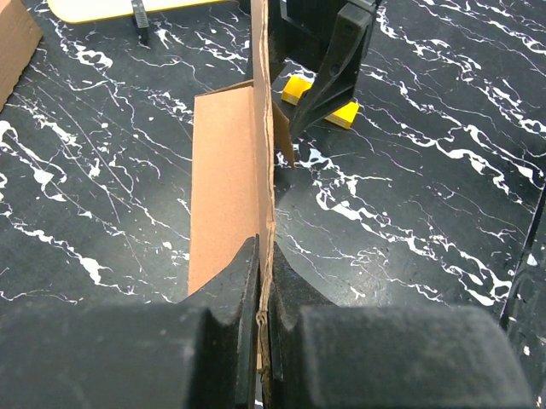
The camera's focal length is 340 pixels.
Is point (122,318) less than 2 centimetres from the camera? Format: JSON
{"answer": false}
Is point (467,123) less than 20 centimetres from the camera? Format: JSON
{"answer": false}
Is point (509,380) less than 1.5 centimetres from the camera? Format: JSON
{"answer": false}
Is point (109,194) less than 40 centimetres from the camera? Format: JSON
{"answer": true}
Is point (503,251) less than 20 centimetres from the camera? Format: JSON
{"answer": false}
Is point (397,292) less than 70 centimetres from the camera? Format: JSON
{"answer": true}
